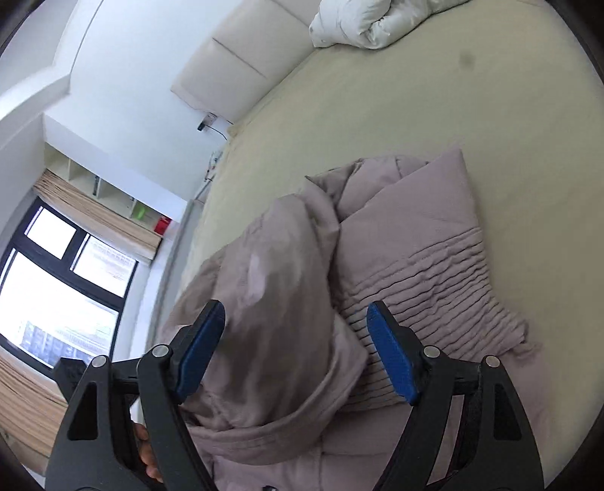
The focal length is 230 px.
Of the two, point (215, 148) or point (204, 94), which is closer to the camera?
point (204, 94)

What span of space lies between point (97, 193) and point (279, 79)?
2147 mm

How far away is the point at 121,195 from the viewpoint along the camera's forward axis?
2087 mm

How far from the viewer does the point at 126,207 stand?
210.8cm

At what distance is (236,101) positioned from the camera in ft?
4.74

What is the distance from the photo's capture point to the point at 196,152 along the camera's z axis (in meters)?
1.96

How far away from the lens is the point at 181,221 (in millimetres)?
1830

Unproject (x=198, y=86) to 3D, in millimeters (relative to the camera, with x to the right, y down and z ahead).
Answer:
(-709, -1164, 1350)

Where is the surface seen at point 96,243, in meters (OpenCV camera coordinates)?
(-2.219, 0.008, 1.930)

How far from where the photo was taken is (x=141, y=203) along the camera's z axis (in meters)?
2.09

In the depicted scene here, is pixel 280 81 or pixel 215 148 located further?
pixel 215 148

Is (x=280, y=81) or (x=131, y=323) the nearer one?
(x=280, y=81)

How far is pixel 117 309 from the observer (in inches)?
72.73

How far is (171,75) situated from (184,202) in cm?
117.5

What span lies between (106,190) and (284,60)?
7.402 ft

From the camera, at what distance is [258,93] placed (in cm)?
138.6

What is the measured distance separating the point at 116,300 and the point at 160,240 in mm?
853

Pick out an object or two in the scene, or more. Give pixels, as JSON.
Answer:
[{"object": "jacket", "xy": [415, 246]}, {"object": "window", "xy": [57, 283]}]
